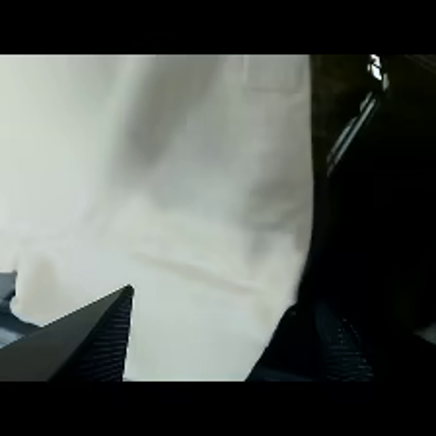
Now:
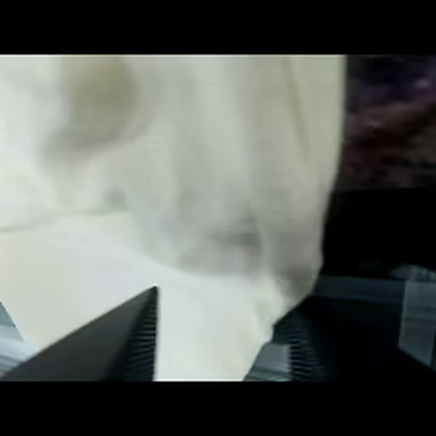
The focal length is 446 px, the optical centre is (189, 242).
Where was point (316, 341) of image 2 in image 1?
on the gripper
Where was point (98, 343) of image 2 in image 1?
on the gripper
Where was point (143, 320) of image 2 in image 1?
on the gripper
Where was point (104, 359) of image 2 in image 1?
on the gripper
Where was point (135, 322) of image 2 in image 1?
on the gripper
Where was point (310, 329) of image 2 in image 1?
on the gripper
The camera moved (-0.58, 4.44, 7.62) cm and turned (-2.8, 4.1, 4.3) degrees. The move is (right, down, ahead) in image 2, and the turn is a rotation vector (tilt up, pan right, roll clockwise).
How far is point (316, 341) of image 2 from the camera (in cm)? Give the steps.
In image 1: it moves with the camera, so can't triangulate
Depth ≈ 13.0 cm
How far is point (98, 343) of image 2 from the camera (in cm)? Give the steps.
In image 1: it moves with the camera, so can't triangulate
Depth ≈ 12.4 cm
